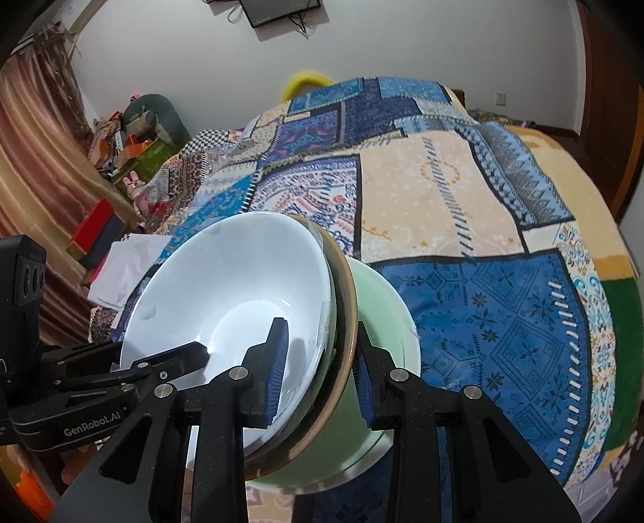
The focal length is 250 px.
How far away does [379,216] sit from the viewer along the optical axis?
0.25 m

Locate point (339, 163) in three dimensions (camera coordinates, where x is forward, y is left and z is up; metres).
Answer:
(0.326, -0.034, 0.145)

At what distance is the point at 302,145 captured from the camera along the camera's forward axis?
1.850 feet

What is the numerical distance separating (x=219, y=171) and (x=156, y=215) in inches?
19.20

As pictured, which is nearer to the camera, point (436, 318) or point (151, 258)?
point (436, 318)

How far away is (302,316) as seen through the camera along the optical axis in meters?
0.14

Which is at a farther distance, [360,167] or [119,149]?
[119,149]

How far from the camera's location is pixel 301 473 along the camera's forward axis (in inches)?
4.59

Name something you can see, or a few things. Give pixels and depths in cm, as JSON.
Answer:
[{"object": "patchwork cloth", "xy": [483, 241], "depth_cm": 19.4}, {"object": "white bowl", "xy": [226, 290], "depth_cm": 17.0}, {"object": "green bowl", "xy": [382, 322], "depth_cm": 16.4}]

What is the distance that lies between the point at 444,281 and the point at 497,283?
49mm

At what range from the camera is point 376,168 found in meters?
0.30

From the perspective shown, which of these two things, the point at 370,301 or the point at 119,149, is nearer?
the point at 370,301

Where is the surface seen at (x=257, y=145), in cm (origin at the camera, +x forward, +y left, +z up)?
(67.2, 17.3, 36.9)

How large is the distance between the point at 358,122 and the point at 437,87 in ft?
1.03

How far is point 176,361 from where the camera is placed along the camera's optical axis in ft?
0.42

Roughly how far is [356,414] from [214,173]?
2.153 ft

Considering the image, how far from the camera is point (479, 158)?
0.26m

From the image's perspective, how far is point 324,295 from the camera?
0.337 ft
